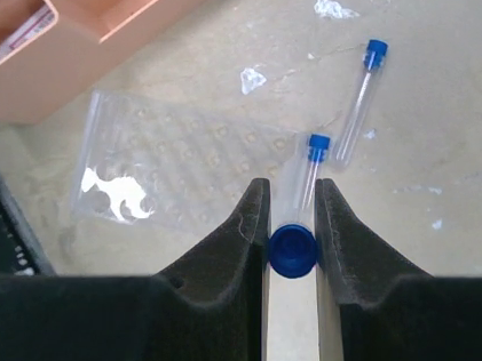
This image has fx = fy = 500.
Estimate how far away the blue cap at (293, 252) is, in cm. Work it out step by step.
Physical size ≈ 1.3 cm
Edges: (293, 224), (293, 278)
Apparent size = 278 - 224 = 54 px
Distance = focal length · physical size / apparent size = 500 · 1.3 / 54 = 12.0 cm
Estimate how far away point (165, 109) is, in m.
0.329
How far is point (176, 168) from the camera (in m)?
0.327
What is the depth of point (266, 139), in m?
0.325
